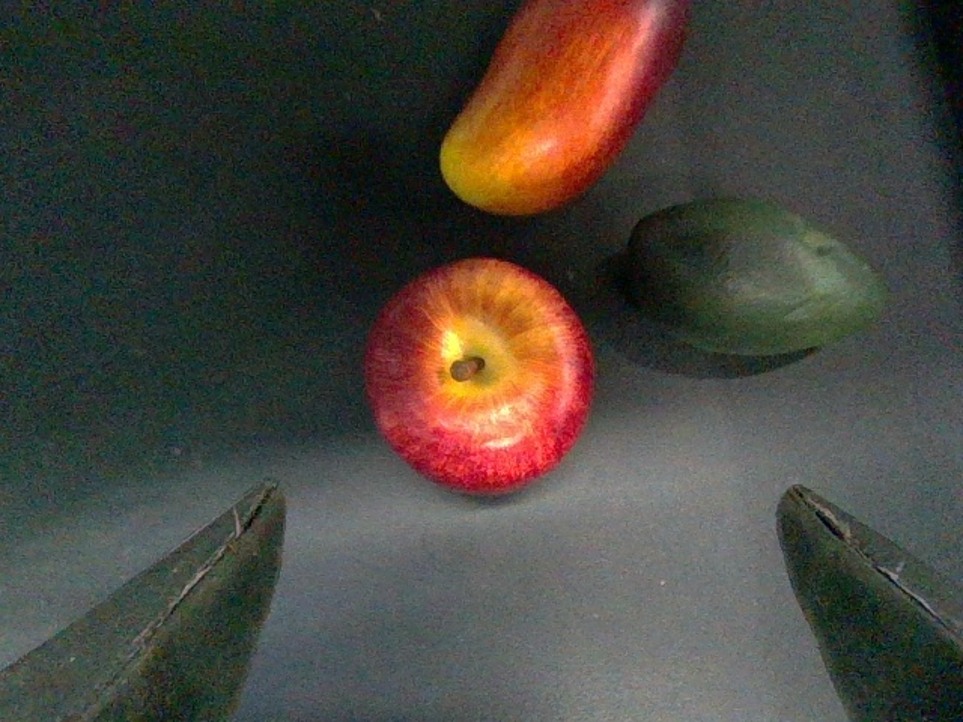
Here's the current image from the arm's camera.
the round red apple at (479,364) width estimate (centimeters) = 7.1
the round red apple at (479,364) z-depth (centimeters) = 18.2
